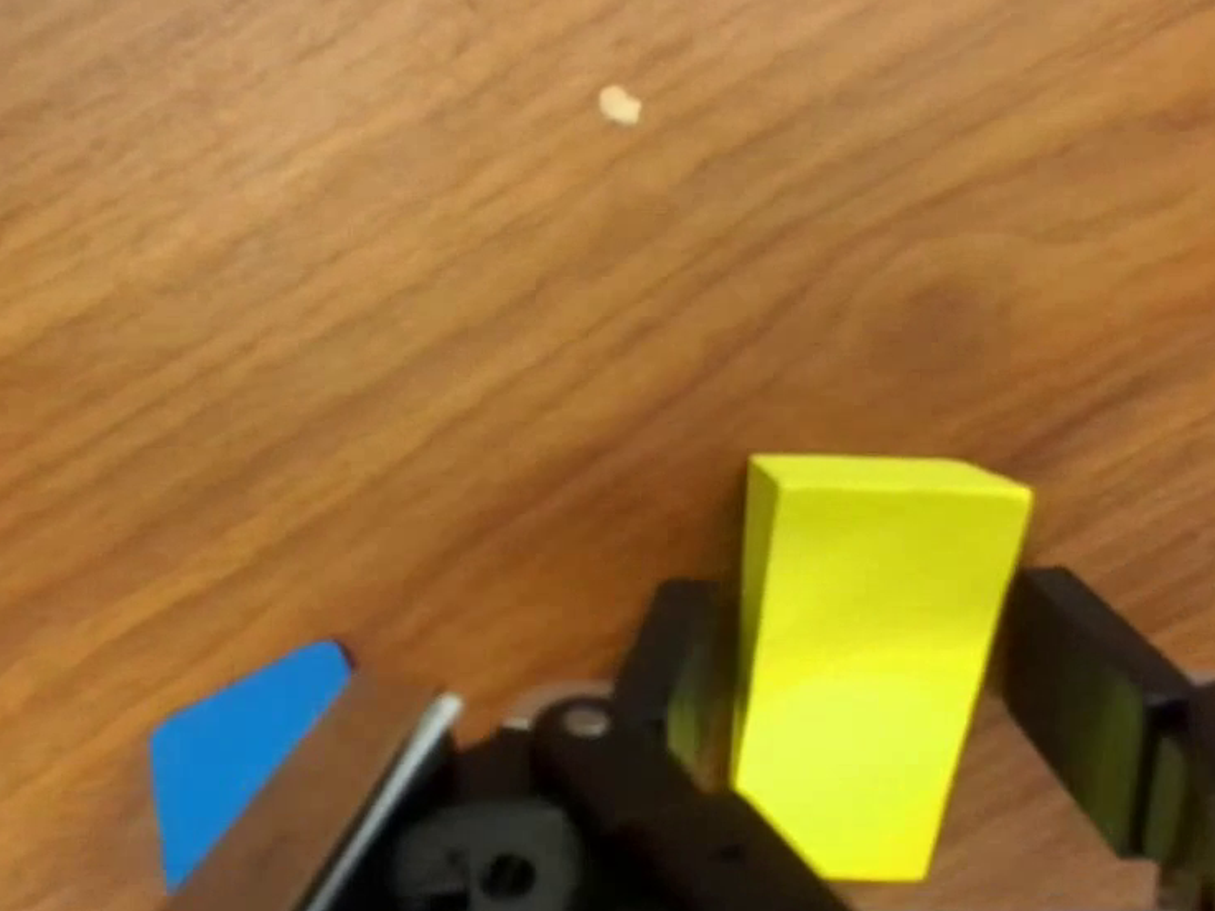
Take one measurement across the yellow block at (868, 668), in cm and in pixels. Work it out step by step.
Physical size ≈ 3.0 cm
Opposite edges: (741, 660), (983, 676)
Size in the image = √((983 - 741)² + (676 - 660)²) = 243 px
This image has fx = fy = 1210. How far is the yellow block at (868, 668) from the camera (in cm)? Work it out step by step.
Depth = focal length × physical size / size in the image = 1210 × 3.0 / 243 = 14.9 cm
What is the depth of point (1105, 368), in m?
0.163
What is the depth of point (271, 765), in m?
0.150
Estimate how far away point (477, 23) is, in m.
0.149
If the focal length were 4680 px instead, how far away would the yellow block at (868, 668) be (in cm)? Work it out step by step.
Depth = focal length × physical size / size in the image = 4680 × 3.0 / 243 = 57.8 cm
